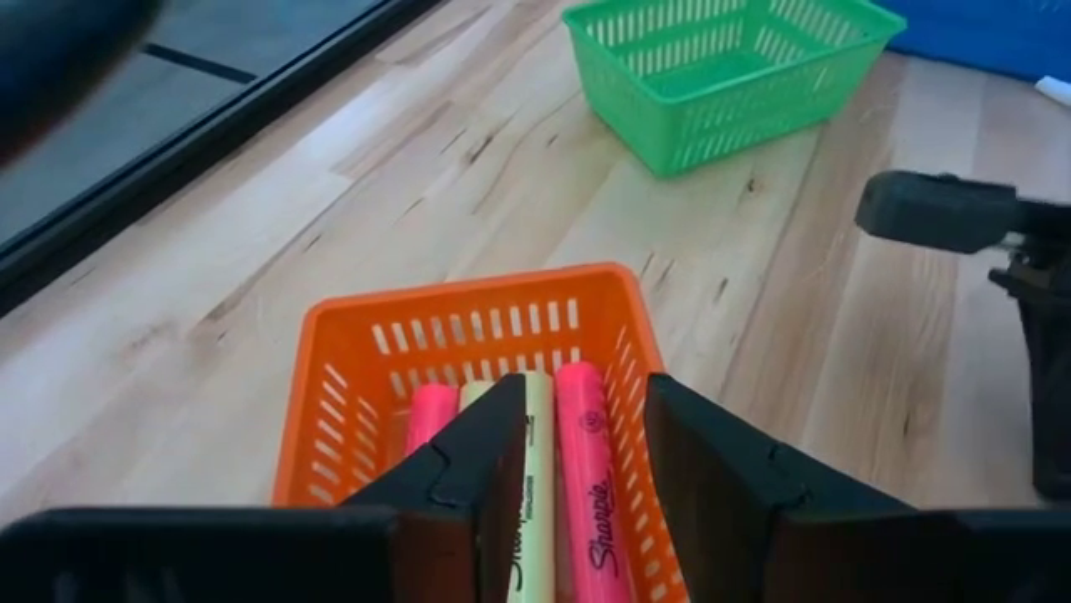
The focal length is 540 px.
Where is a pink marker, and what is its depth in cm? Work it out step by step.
Location: (596, 536)
Edges: (565, 486), (610, 481)
Apparent size = √((610 - 565)² + (486 - 481)²) = 45 px
Real size ≈ 1.5 cm
Depth = focal length · real size / apparent size = 540 · 1.5 / 45 = 18.0 cm
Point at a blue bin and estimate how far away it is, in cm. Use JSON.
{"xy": [1006, 36], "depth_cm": 32.1}
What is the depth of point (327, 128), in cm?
35.3
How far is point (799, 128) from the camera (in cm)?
31.3
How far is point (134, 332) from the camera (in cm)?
25.7
